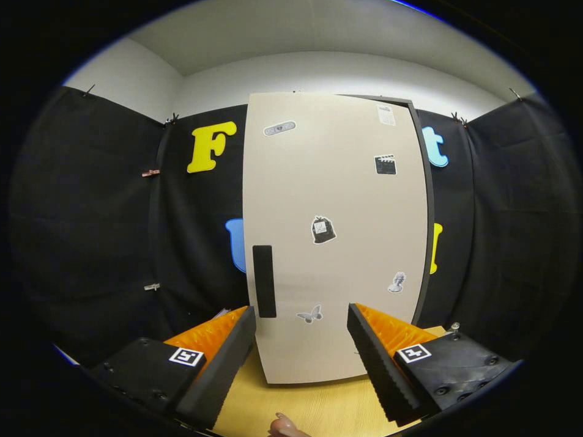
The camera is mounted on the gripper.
Work out how far the shoe cabinet door at pixel (331, 236) is from the camera's viewpoint. (in millimetres) No need to be exact.
309
How far does the surface at (252, 369) lie from the point of view of this shot in millimetres? No need to be exact.
518
What depth would a depth sensor at the camera report for the surface at (222, 267) in millimetres? No need to be exact.
906
Need to know if the surface at (380, 275) is further from the camera than the surface at (168, 166).
No.
